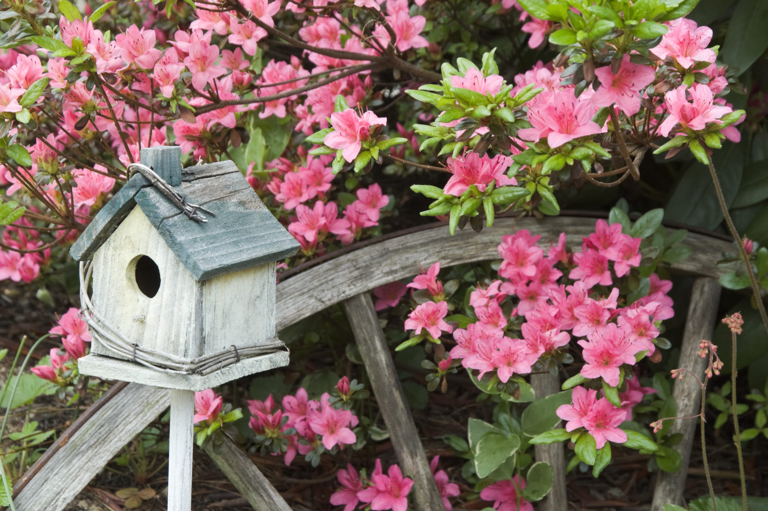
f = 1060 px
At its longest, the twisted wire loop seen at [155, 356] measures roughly 0.17 m.
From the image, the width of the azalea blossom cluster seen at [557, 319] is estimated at 0.24 m.
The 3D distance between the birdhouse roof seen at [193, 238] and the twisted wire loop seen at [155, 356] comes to 0.10 m.
